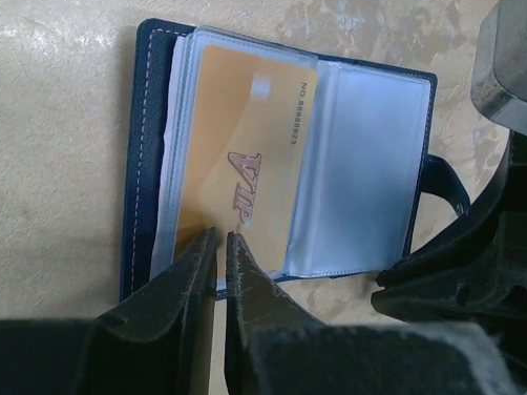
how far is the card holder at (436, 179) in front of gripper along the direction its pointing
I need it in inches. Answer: 2.5 inches
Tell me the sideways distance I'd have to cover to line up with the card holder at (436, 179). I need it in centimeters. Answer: 11.3 centimeters to the right
